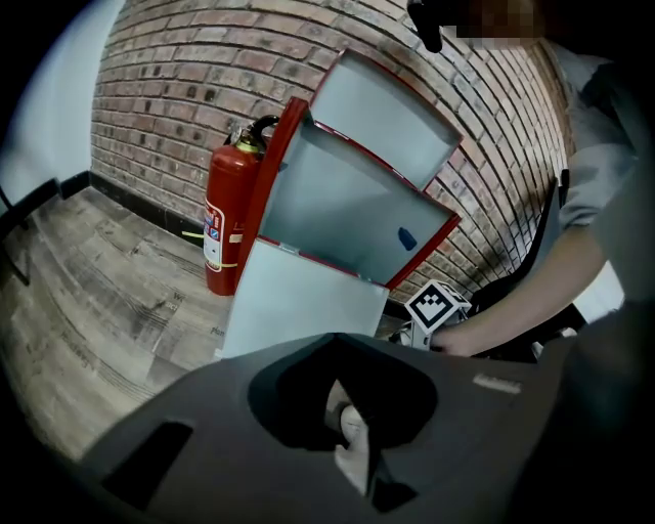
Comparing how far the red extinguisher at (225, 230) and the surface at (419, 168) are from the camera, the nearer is the red extinguisher at (225, 230).
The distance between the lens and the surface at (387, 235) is 43.7 cm.
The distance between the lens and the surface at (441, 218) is 26.1 cm.
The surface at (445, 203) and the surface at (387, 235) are 23.1 cm apart.
